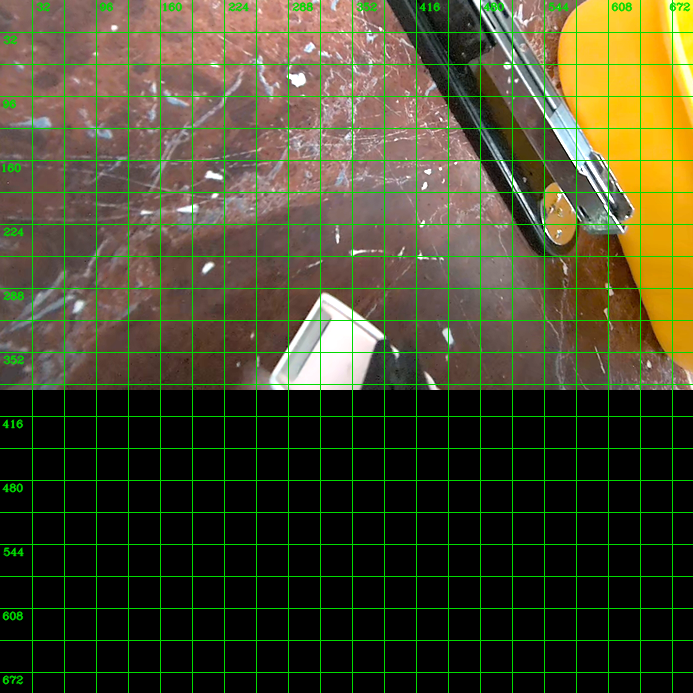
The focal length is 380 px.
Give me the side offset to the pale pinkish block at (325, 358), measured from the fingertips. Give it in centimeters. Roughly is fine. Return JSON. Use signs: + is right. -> {"right_cm": -2}
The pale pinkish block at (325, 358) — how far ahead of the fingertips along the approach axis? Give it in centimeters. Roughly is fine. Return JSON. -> {"result_cm": 1}
